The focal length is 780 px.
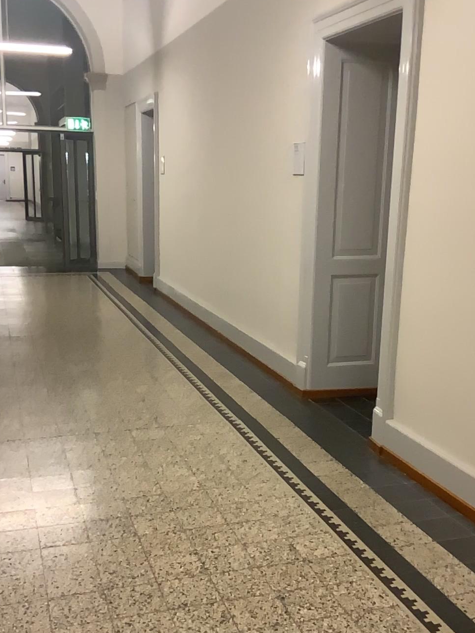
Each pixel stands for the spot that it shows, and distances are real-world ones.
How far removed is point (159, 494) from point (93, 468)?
19.0 inches

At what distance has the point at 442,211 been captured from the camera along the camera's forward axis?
12.4 feet

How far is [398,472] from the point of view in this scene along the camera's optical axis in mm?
4077

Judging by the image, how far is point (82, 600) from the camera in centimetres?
278

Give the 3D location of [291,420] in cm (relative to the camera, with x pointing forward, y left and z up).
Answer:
(492, -35, -66)

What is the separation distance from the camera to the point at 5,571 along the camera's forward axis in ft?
9.78

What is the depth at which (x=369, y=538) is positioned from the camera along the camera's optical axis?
3.30 m

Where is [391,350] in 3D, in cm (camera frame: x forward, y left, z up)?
(423, -84, -19)

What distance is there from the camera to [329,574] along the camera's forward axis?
9.83 feet

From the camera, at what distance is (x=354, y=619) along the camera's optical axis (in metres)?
2.69

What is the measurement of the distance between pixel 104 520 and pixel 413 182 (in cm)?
221

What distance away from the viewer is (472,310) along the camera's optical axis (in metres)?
3.53

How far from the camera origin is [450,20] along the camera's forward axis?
11.9ft

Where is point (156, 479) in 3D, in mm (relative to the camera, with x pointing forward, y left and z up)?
(3898, 408, -818)
